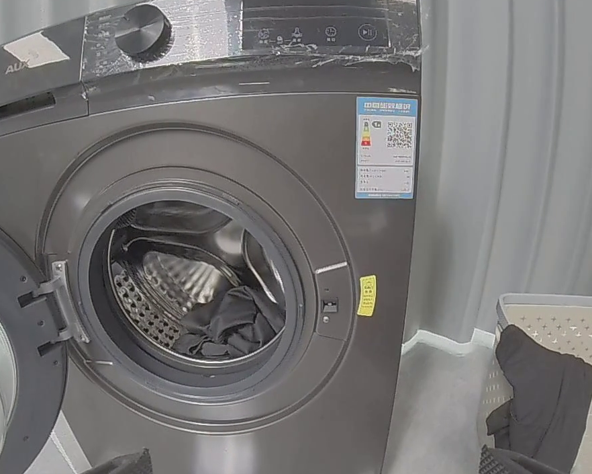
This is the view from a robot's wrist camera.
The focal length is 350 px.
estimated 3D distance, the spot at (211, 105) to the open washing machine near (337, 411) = 0.450 meters
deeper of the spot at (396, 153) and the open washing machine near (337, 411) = The open washing machine near (337, 411)
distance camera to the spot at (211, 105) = 0.369 meters
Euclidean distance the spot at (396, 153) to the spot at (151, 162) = 0.285 meters
